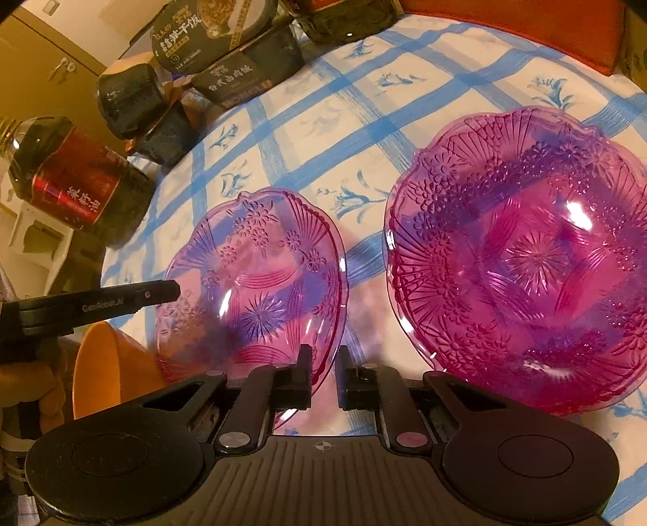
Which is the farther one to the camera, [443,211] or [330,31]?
[330,31]

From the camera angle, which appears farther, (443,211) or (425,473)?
(443,211)

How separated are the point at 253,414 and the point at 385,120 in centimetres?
27.5

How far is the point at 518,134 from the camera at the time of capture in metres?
0.151

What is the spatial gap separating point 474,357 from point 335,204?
16.5 cm

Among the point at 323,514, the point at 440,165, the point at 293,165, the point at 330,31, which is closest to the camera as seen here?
the point at 323,514

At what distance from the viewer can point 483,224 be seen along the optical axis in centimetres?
17.6

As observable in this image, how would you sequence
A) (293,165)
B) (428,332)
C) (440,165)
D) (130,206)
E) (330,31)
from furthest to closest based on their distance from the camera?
(130,206) > (330,31) > (293,165) > (440,165) > (428,332)

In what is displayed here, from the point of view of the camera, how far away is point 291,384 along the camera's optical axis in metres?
0.090

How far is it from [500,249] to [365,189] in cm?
11.9

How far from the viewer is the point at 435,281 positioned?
16.4 centimetres

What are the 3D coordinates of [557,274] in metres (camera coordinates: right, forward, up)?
(0.145, 0.145, 0.004)

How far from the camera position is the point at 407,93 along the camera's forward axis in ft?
0.838

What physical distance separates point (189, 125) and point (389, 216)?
423mm

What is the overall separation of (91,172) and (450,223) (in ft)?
1.642

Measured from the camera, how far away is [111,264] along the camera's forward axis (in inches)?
18.12

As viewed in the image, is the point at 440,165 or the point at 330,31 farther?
the point at 330,31

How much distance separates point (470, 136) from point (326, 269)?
0.434 feet

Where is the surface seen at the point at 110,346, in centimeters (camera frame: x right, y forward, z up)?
(-23.4, 26.7, -7.4)

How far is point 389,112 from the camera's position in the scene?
25.7 centimetres

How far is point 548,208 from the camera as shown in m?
0.156

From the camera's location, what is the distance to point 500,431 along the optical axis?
0.177 feet

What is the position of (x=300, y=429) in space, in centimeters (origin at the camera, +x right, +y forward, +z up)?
(-1.6, 19.4, -10.5)
